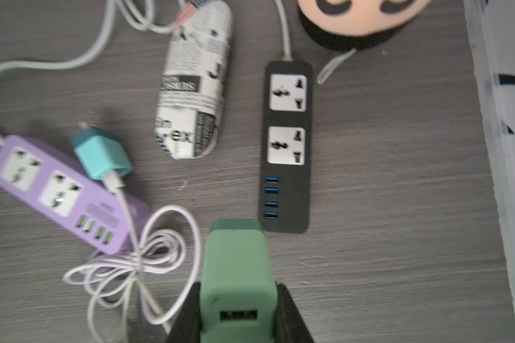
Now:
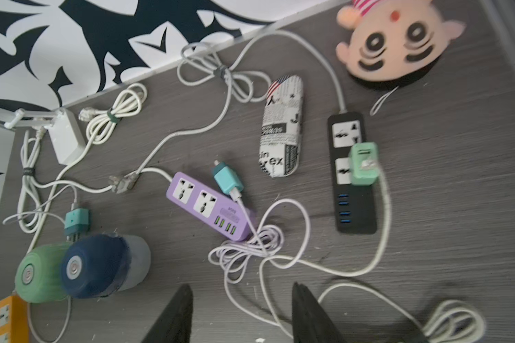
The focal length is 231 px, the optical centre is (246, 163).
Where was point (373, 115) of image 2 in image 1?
[320, 83]
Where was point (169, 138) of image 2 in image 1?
[2, 71]
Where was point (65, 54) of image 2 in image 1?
out of view
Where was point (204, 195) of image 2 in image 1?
[59, 179]
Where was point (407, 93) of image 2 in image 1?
[362, 61]
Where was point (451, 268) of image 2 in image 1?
[377, 282]
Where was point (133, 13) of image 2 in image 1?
out of view
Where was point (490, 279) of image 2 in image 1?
[411, 292]
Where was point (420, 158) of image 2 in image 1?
[365, 149]
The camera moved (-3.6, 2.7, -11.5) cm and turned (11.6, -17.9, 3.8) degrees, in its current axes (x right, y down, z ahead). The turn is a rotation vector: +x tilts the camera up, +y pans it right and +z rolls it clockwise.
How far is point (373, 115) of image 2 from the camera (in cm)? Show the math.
In image 1: (320, 83)
Lens distortion: small
Without the rotation = (320, 83) rotated by (-11.6, 17.9, -3.8) degrees = (400, 117)
Shift in x = 400 - 373 = 27 px
Pixels from centre = 400 - 246 = 154 px
Depth = (focal length · move right - pixels from centre · move ahead) / shift = (231 · (-3.6) - 154 · (-11.5)) / 27 = (-831.6 - (-1771)) / 27 = 939.4 / 27 = 34.8 cm
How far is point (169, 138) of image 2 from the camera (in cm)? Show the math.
In image 1: (2, 71)
Lens distortion: small, but non-square pixels can throw off triangulation
Depth by eye ≈ 48.6 cm
